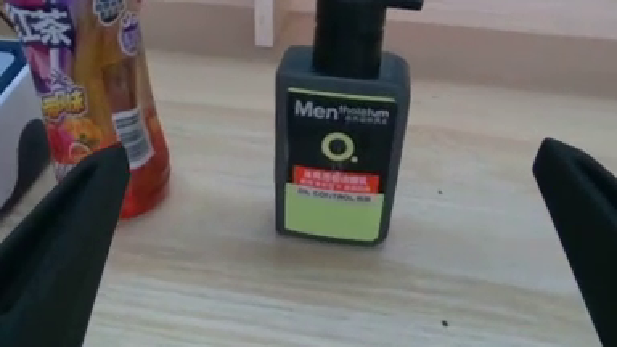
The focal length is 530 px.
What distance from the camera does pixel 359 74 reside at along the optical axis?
235 mm

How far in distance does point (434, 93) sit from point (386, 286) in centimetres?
21.7

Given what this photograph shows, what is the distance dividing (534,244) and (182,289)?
0.20 meters

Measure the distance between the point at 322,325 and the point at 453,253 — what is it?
0.09 m

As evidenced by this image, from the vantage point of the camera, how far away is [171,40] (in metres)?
0.51

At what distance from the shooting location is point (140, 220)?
307mm

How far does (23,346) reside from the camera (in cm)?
7.2

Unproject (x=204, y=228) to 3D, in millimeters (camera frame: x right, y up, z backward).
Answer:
(-61, -33, -302)

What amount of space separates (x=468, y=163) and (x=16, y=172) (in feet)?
0.95

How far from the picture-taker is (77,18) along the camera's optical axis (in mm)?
231

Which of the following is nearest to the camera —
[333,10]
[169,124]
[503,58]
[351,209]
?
[333,10]

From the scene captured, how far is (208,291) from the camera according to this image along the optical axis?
0.878 ft

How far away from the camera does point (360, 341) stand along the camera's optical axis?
0.25 meters

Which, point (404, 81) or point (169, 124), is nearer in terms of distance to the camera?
point (404, 81)

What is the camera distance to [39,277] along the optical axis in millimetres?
81

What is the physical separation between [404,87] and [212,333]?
0.15 metres

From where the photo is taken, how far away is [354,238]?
287 millimetres

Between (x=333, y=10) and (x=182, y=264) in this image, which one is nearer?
(x=333, y=10)

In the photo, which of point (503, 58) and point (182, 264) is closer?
point (182, 264)

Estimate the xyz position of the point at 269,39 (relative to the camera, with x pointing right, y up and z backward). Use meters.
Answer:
(-0.039, 0.128, -0.500)

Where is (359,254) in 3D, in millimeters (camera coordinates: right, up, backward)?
(27, -45, -289)

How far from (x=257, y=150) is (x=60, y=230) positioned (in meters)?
0.28

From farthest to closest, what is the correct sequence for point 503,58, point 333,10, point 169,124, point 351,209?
point 503,58 → point 169,124 → point 351,209 → point 333,10
